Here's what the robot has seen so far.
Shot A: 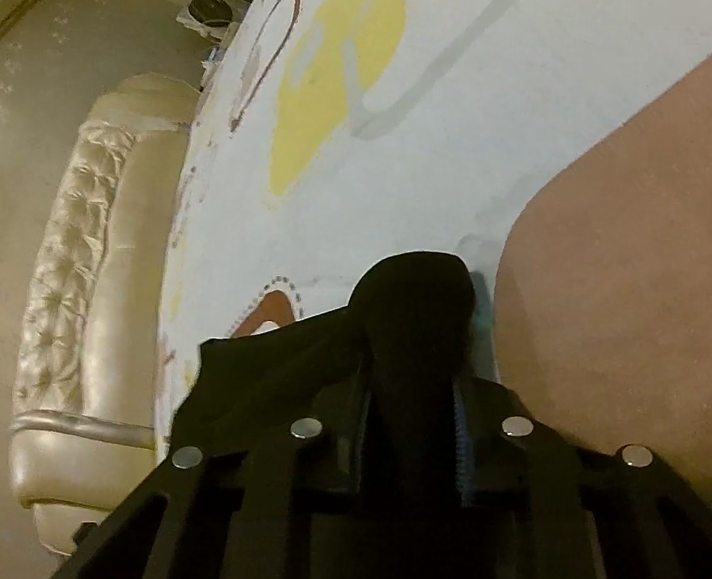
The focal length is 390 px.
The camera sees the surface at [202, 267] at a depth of five hundred fifty-six millimetres.
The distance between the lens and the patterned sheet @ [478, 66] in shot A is one hundred seventeen millimetres.
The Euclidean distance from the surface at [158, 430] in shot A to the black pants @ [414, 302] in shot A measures one thousand one hundred thirty-seven millimetres.
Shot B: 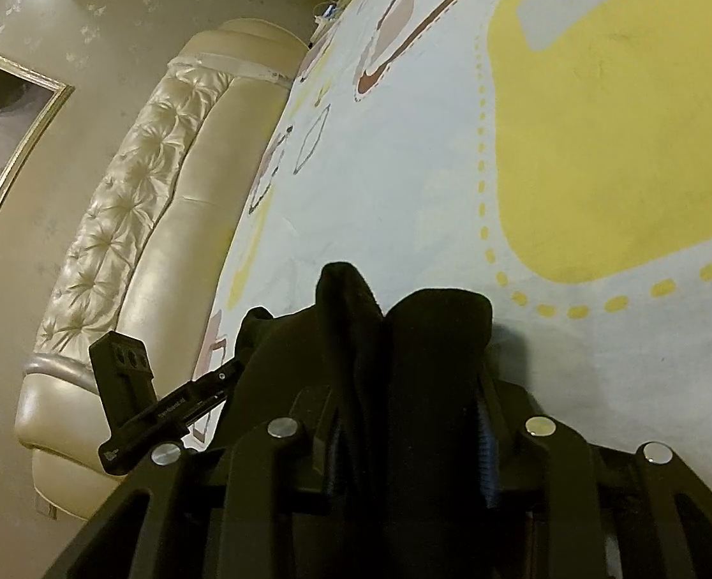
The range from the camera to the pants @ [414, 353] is one hundred two millimetres.
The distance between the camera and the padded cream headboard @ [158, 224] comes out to one thousand one hundred fifty-one millimetres.
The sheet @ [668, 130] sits seventy-three millimetres from the camera.
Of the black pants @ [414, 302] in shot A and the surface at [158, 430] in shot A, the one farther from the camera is the surface at [158, 430] in shot A.
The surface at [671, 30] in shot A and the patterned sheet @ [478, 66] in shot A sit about seventy-two millimetres from each other.
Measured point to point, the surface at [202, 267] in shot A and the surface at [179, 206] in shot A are seven hundred eighty-one millimetres apart.
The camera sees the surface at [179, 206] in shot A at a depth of one thousand two hundred three millimetres.
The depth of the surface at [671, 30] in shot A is fifty-five millimetres.
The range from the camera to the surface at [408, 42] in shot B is three hundred eleven millimetres.
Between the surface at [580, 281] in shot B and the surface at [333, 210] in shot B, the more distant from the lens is the surface at [333, 210] in shot B.
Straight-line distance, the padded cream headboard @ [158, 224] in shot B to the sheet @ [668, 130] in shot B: one thousand three hundred fifteen millimetres.
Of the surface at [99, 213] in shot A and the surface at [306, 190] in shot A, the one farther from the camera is the surface at [99, 213] in shot A.
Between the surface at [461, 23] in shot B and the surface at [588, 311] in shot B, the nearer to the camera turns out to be the surface at [588, 311] in shot B.
